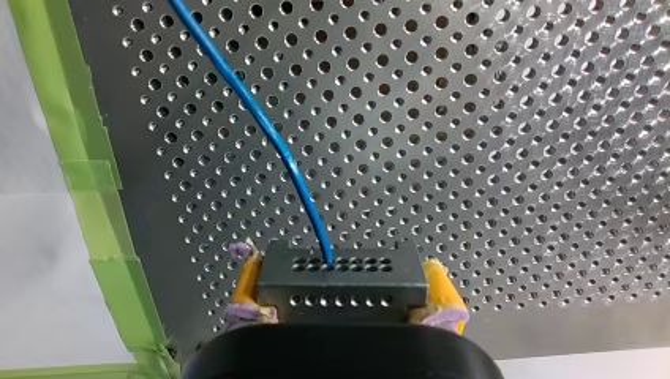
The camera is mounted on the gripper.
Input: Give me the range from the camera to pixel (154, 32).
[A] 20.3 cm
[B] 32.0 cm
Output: [B] 32.0 cm
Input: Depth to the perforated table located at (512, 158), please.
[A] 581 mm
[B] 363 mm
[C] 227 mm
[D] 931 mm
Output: [B] 363 mm
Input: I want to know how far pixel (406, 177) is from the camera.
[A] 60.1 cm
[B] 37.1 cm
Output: [B] 37.1 cm
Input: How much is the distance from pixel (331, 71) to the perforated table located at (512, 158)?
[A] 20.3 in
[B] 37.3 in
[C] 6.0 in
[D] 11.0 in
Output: [C] 6.0 in
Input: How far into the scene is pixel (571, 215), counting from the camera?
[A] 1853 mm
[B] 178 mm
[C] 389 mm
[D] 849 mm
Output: [C] 389 mm
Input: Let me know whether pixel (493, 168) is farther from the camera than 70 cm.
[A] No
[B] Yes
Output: [A] No
